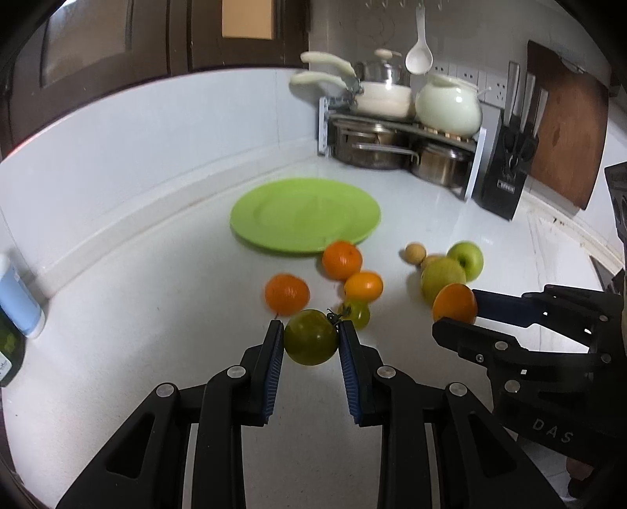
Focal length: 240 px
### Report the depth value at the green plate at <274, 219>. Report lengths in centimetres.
34.2 centimetres.

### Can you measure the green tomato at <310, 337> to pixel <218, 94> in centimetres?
45.2 centimetres.

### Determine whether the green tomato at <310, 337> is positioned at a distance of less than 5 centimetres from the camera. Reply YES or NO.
NO.

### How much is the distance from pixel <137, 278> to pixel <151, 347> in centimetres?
12.1 centimetres.

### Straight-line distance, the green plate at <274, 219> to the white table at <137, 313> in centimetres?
22.5 centimetres.

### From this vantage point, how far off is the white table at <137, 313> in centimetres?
21.5 centimetres.

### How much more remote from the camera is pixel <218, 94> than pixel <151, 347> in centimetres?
15.2 centimetres.

